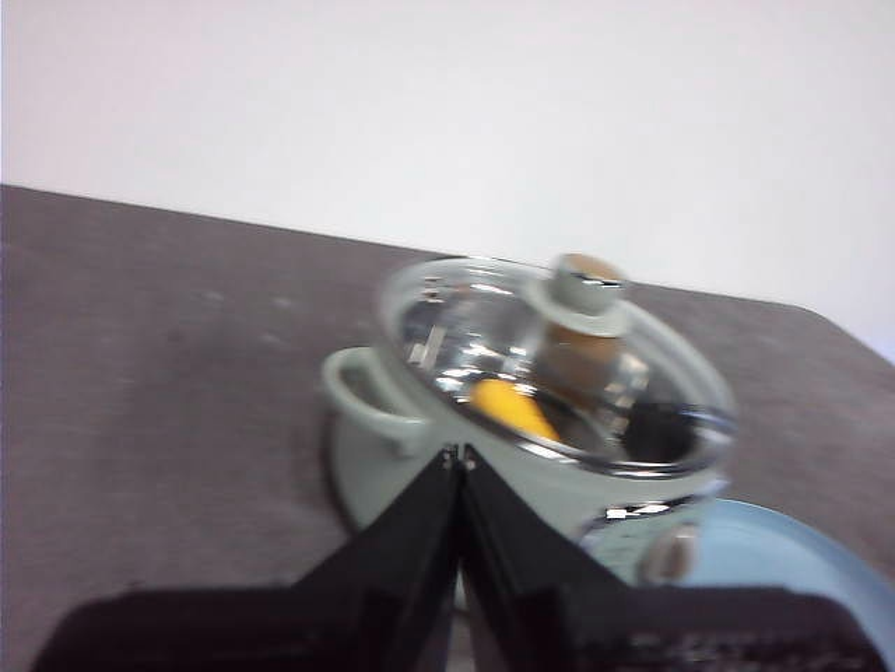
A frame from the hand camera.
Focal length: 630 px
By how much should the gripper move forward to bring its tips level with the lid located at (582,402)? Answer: Around 12.4 inches
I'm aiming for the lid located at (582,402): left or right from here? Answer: Right
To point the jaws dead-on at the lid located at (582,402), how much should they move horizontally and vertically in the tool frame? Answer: 3.7 inches right; 5.6 inches down
